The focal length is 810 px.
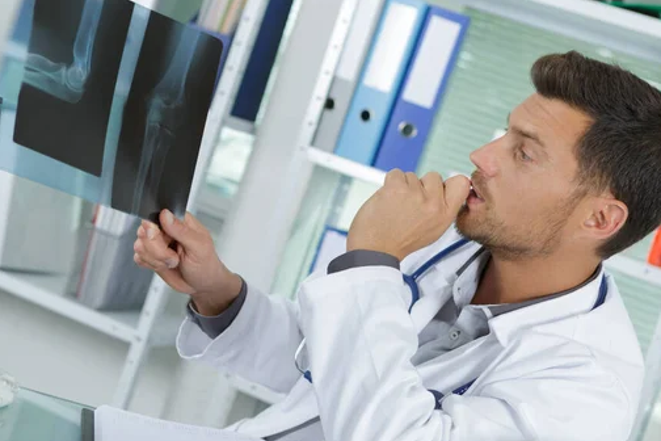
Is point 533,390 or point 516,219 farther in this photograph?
point 516,219

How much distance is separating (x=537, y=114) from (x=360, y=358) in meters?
0.53

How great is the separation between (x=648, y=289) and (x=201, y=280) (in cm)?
156

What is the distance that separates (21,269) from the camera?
2.02m

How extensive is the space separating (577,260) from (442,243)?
9.9 inches

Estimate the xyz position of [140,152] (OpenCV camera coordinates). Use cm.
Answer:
(-25, -9, 107)

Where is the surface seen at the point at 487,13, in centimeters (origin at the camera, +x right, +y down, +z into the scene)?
(46, -60, 236)

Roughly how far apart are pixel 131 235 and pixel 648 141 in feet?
3.79

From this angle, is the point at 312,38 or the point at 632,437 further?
the point at 312,38

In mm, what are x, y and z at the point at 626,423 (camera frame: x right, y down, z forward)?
(408, 279, 1115)

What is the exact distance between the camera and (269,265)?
2.03 metres

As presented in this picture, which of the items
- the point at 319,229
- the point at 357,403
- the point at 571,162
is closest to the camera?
the point at 357,403

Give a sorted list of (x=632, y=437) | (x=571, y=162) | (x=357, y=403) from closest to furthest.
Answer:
(x=357, y=403)
(x=571, y=162)
(x=632, y=437)

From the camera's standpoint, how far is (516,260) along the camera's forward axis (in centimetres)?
133

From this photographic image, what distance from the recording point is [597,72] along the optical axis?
4.28ft

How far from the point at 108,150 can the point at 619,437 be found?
79 centimetres

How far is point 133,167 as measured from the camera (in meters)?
1.07

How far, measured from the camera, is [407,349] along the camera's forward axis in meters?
1.04

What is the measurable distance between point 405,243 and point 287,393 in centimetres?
44

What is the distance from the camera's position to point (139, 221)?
1.90 m

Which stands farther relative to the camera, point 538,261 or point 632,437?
point 632,437

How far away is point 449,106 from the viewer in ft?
7.89

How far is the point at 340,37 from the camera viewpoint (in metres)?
1.80
